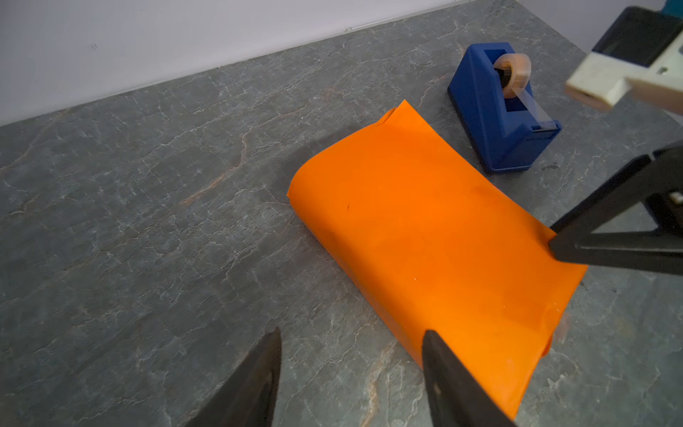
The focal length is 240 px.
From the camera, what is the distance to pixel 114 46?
309 millimetres

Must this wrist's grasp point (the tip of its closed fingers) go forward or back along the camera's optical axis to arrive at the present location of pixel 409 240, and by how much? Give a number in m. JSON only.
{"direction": "forward", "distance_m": 0.085}

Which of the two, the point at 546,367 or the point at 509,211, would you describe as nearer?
the point at 509,211

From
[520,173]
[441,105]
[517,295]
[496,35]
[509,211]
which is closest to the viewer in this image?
[517,295]

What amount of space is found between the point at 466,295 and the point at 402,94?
29.3cm

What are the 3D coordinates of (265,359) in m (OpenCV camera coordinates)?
(-0.026, 0.045, 0.078)

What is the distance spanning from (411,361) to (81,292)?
0.31 m

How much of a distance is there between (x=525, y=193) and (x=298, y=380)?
1.052 ft

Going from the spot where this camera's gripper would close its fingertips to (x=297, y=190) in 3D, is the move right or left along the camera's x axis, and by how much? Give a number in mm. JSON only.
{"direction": "left", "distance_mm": 40}

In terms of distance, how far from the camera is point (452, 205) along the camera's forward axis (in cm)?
19.3

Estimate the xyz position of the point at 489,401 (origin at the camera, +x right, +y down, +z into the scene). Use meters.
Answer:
(0.037, 0.046, 0.062)

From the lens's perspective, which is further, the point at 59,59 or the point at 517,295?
the point at 59,59

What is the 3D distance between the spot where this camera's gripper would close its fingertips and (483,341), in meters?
0.11

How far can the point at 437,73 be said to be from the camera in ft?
1.27

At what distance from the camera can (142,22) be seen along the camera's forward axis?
12.01 inches

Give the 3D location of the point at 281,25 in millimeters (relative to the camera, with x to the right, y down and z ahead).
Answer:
(-101, -273, 379)

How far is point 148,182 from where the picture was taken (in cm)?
27.3

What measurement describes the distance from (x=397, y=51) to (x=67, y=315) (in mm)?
512

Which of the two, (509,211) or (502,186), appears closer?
(509,211)

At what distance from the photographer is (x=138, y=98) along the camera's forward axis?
32.3 cm

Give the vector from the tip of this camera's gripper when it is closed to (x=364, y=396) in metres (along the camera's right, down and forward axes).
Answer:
(0.017, 0.096, 0.109)

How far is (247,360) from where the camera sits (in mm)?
76

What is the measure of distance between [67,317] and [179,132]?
205 millimetres

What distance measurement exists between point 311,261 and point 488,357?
0.16 metres

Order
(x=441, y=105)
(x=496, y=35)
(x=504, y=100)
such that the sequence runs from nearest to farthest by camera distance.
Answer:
(x=504, y=100)
(x=441, y=105)
(x=496, y=35)

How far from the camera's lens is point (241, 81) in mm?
350

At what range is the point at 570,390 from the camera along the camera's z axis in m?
0.21
